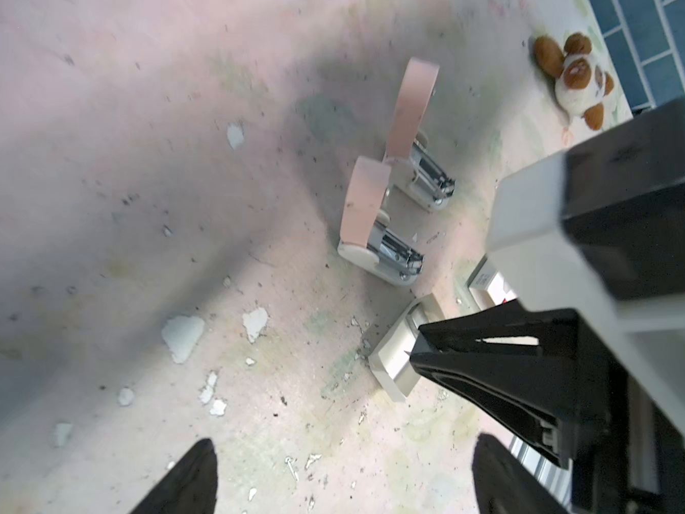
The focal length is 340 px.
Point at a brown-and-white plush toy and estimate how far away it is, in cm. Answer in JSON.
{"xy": [586, 85], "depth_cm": 35.1}
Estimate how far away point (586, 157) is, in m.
0.082
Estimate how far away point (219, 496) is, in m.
0.166
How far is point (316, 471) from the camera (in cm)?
19.3
